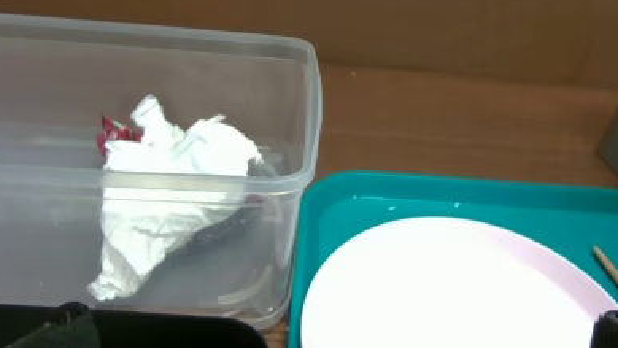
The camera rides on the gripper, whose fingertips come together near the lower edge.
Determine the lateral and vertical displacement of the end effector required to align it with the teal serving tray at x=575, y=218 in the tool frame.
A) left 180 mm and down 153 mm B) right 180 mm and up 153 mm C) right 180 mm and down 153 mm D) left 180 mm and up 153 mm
C)
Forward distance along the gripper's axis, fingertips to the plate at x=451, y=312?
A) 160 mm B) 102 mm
A)
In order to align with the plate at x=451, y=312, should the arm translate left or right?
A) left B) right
B)
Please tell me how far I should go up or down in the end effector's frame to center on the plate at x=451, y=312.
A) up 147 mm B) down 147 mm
B)
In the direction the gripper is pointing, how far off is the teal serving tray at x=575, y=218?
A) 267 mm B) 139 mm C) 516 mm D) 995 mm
A)
